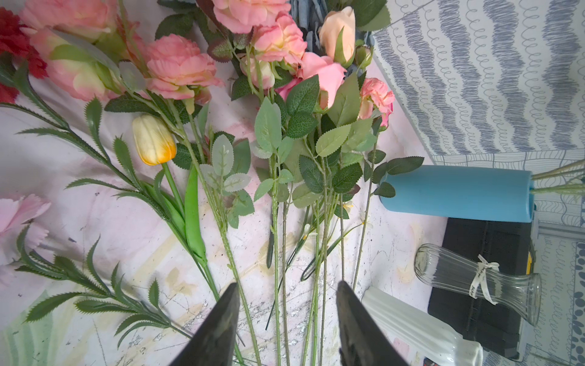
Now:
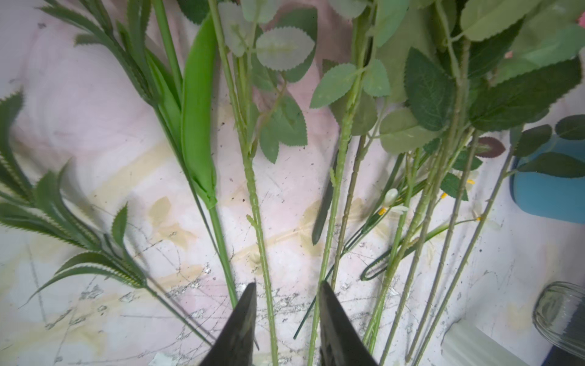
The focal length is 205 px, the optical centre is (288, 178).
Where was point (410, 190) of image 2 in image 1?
[318, 221]
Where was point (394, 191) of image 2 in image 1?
[308, 225]
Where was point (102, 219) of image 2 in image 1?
[138, 292]
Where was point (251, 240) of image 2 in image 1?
[230, 277]
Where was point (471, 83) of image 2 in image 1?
[330, 169]
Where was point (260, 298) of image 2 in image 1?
[241, 312]
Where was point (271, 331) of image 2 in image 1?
[251, 331]
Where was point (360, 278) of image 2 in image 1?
[300, 280]
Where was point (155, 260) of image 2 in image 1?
[172, 308]
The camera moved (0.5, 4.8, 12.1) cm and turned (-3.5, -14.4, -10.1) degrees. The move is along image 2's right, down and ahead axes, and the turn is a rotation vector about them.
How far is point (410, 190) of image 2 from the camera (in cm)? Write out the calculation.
Match in image 1: (318, 221)
Lens distortion: small
With the camera's turn undone = (318, 221) rotated by (3.5, 14.4, 10.1) degrees = (365, 220)
Parallax in x = 365 - 410 = -45 px
Pixels from centre = 365 - 288 = 77 px
Depth = (focal length * move right - pixels from centre * move ahead) / parallax = (205 * 0.5 - 77 * 12.1) / (-45) = (102.5 - 931.7) / (-45) = -829.2 / (-45) = 18.4 cm
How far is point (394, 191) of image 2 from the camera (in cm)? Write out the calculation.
Match in image 1: (308, 225)
Lens distortion: small
With the camera's turn undone = (308, 225) rotated by (3.5, 14.4, 10.1) degrees = (354, 222)
Parallax in x = 354 - 394 = -40 px
Pixels from centre = 354 - 288 = 66 px
Depth = (focal length * move right - pixels from centre * move ahead) / parallax = (205 * 0.5 - 66 * 12.1) / (-40) = (102.5 - 798.6) / (-40) = -696.1 / (-40) = 17.4 cm
